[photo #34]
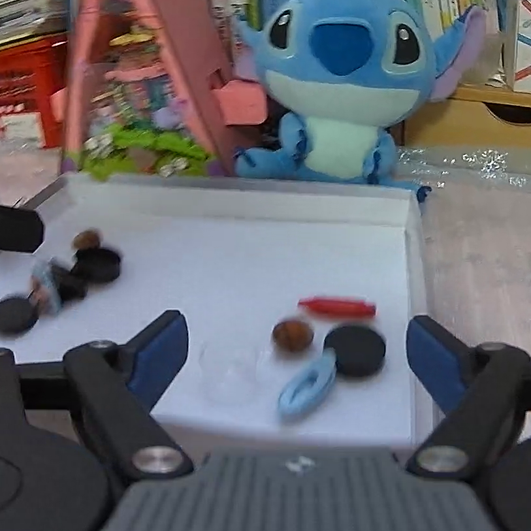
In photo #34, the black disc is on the right.
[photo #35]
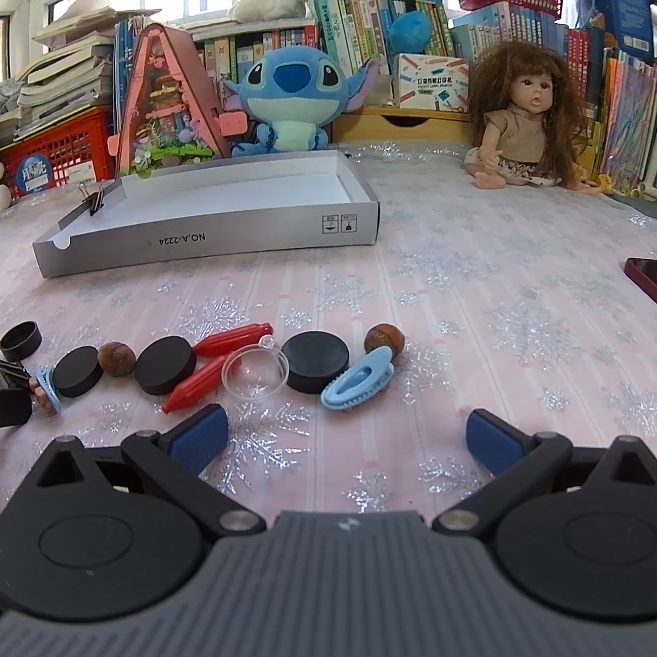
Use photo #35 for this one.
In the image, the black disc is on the left.
